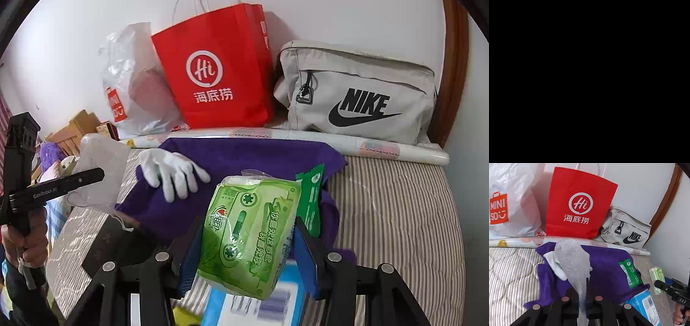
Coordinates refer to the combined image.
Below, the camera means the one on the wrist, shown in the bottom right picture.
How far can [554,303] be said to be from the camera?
6.1 cm

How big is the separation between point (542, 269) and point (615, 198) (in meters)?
0.468

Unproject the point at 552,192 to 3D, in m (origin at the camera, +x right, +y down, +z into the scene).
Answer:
(-0.115, -0.175, 0.249)

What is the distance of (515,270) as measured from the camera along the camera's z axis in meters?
0.198

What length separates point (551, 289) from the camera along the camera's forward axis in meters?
0.175

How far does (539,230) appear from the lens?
332mm

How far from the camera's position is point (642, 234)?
46.6 centimetres

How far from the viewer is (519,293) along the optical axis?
6.28 inches

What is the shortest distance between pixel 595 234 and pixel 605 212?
4.48 inches

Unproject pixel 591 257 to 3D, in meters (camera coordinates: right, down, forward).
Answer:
(0.006, 0.049, 0.336)

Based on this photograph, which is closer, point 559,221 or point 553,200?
point 553,200

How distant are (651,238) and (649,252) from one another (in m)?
0.187

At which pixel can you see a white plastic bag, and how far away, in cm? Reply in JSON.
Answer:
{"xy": [511, 197], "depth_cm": 16.2}

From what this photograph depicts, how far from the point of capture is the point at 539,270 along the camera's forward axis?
0.637ft

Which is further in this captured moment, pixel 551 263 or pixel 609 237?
pixel 609 237

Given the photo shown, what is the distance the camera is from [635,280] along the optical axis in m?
0.304

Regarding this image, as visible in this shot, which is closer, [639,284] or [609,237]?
[639,284]

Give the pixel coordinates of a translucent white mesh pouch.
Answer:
[573,257]

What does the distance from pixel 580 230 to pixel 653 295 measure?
457mm
